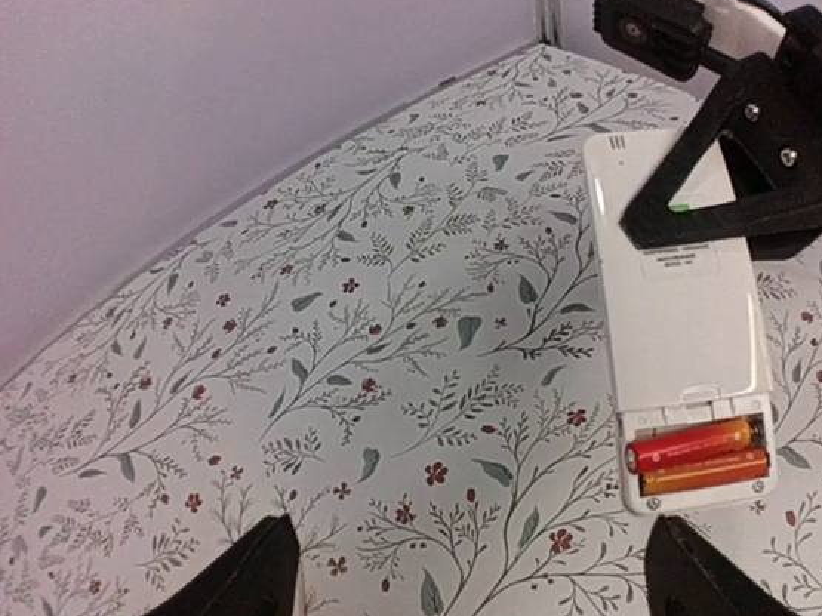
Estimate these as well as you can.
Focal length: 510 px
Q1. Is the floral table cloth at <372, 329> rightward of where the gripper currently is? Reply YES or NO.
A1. NO

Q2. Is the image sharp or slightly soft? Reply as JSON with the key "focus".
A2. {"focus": "slightly soft"}

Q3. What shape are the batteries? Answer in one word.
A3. Cylindrical

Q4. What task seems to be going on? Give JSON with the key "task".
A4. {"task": "inserting or removing batteries in a remote control"}

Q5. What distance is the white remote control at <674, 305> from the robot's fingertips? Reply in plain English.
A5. The Euclidean distance from the gripper fingertips to the white remote control at <674, 305> is 4.1 in.

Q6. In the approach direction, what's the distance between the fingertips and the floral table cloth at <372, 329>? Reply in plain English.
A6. The along-axis distance from the fingertips to the floral table cloth at <372, 329> works out to 12.0 in.

